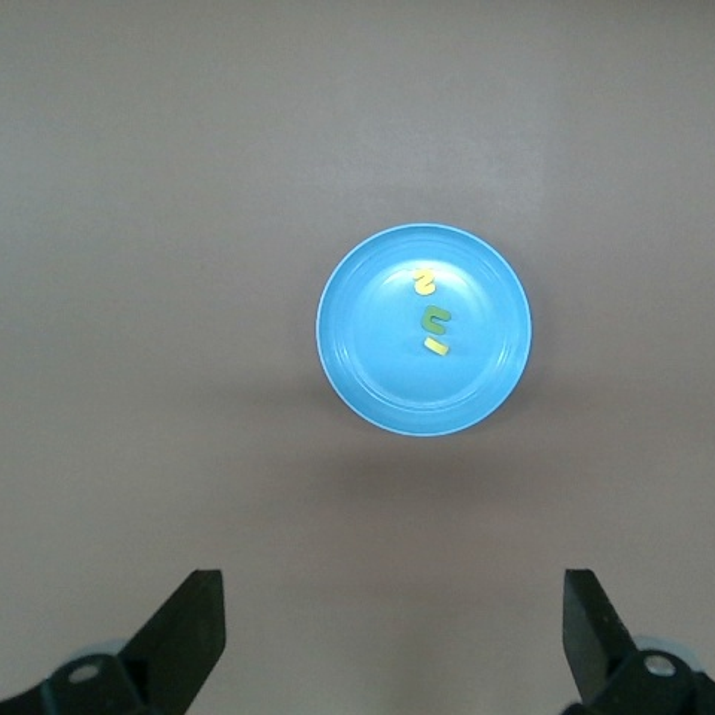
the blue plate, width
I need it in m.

0.195 m

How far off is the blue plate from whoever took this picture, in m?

0.546 m

